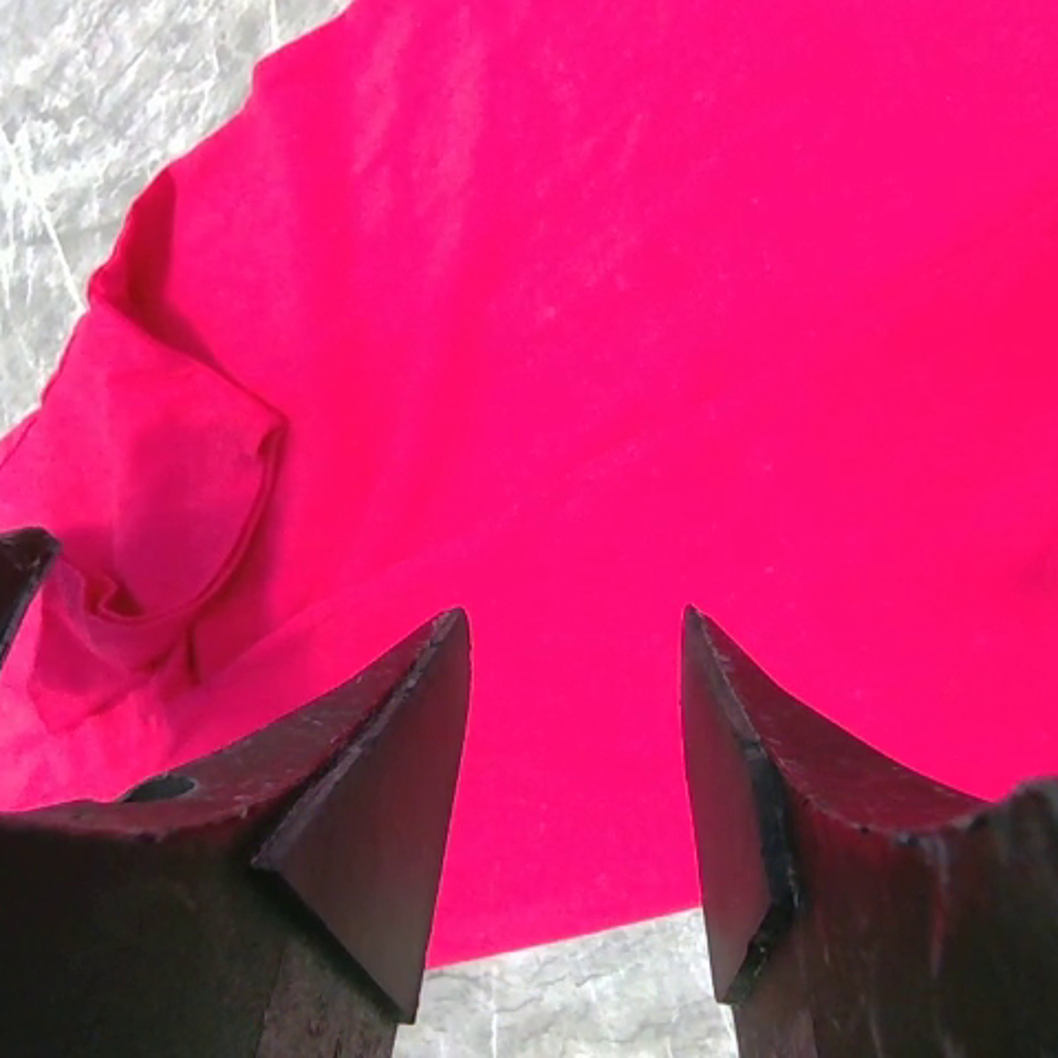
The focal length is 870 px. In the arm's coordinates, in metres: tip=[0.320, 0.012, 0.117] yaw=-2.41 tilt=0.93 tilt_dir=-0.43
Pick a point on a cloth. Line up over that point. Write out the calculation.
Cloth: at (840, 325)
Where the gripper would land: (764, 575)
Offset right in the image ≈ 0.020 m
Offset up in the image ≈ 0.068 m
Image right, in the arm's axes = (cos(yaw), sin(yaw)) = (cos(-2.41), sin(-2.41)) = (-0.744, -0.668)
Image up, in the arm's axes = (-sin(yaw), cos(yaw)) = (0.668, -0.744)
Move = offset right · image right + offset up · image up = 0.020 · (-0.744, -0.668) + 0.068 · (0.668, -0.744) = (0.031, -0.064) m
New position = tip + move = (0.320, 0.012) + (0.031, -0.064) = (0.351, -0.052) m
Distance to move = √(0.031² + (-0.064)²) = 0.071 m
Lined up before moving (within 0.02 m)? 0.071 ≥ 0.02, so no
